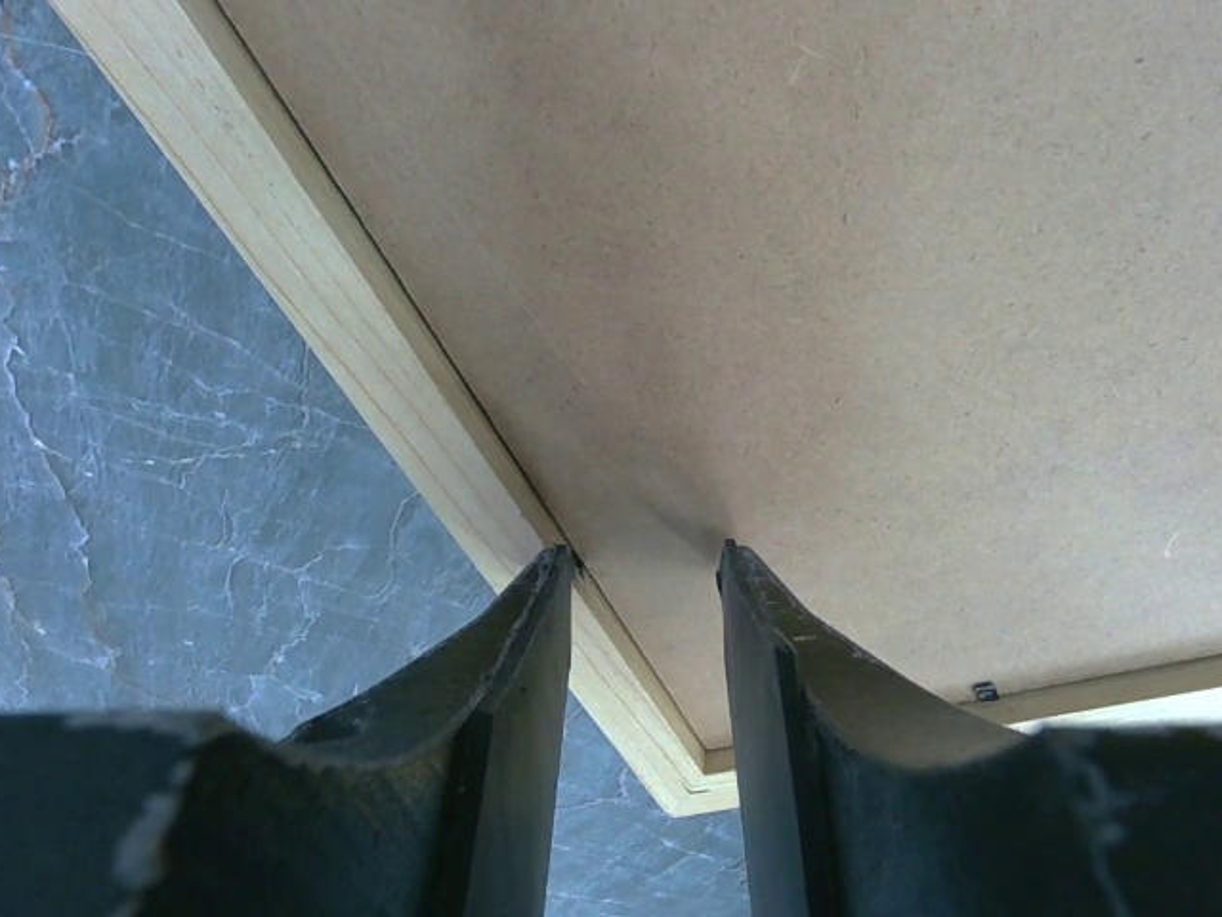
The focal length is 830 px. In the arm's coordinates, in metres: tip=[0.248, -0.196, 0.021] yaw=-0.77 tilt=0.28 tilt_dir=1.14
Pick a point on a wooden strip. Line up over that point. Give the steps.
Wooden strip: at (165, 46)
Spot straight below the gripper: (651, 537)
Gap right in the picture ≈ -0.060 m
Gap up in the picture ≈ 0.084 m
Picture right, in the arm's axes = (cos(yaw), sin(yaw)) = (cos(-0.77), sin(-0.77)) = (0.718, -0.696)
Picture up, in the arm's axes = (-sin(yaw), cos(yaw)) = (0.696, 0.718)
Move = gap right * picture right + gap up * picture up = -0.060 * (0.718, -0.696) + 0.084 * (0.696, 0.718) = (0.015, 0.102) m
Target = tip + move = (0.248, -0.196) + (0.015, 0.102) = (0.263, -0.094) m
Length of the move = sqrt(0.015^2 + 0.102^2) = 0.103 m
Lined up to begin with (within 0.02 m)? 0.103 >= 0.02, so no
